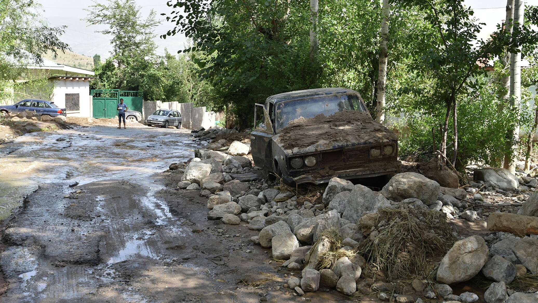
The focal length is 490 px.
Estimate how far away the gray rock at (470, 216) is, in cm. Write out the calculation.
Opposite edges: (460, 215), (477, 215)
True size ≈ 22.9 cm
Apparent size = 477 - 460 = 17 px
Distance from the camera = focal length * true size / apparent size = 490 * 22.9 / 17 = 660.1 cm
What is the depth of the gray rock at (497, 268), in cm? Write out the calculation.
Opposite edges: (486, 263), (513, 279)
True size ≈ 29.3 cm
Apparent size = sqrt((513 - 486)^2 + (279 - 263)^2) = 31 px
Distance from the camera = focal length * true size / apparent size = 490 * 29.3 / 31 = 463.1 cm
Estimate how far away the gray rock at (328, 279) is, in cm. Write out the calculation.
Opposite edges: (328, 269), (328, 288)
True size ≈ 18.8 cm
Apparent size = 288 - 269 = 19 px
Distance from the camera = focal length * true size / apparent size = 490 * 18.8 / 19 = 484.8 cm
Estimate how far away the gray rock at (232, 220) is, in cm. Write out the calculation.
Opposite edges: (222, 218), (240, 221)
True size ≈ 27.5 cm
Apparent size = sqrt((240 - 222)^2 + (221 - 218)^2) = 18 px
Distance from the camera = focal length * true size / apparent size = 490 * 27.5 / 18 = 748.6 cm
